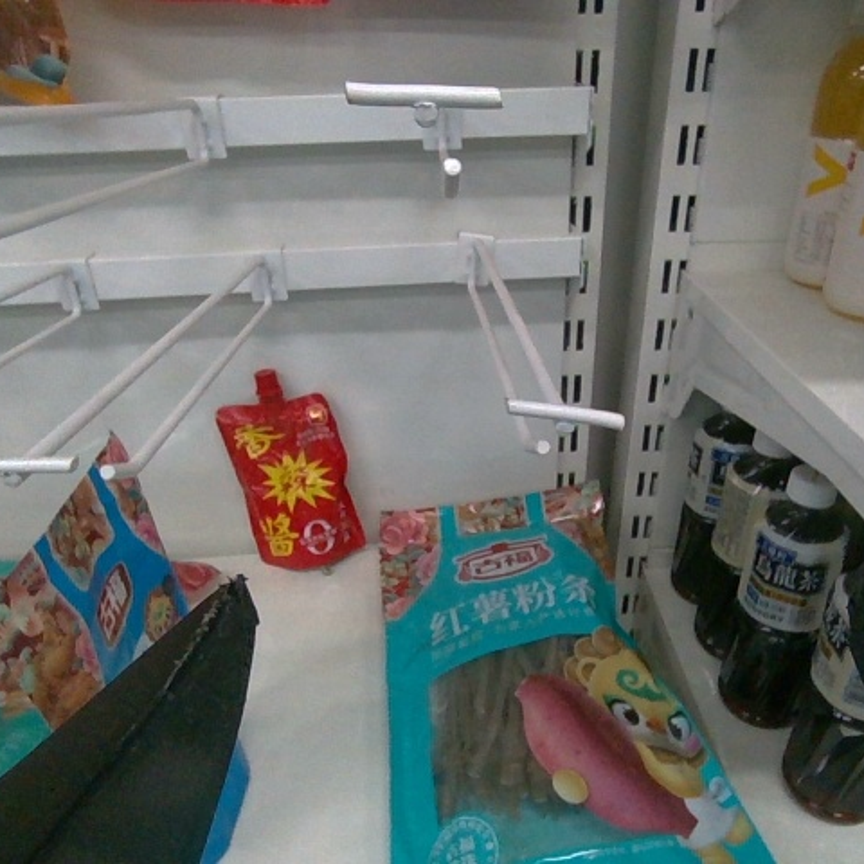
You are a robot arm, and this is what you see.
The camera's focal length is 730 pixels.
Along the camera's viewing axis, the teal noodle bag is 417 millimetres out.
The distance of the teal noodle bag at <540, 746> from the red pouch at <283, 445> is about 313 millimetres.
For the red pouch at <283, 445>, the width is 89 millimetres.
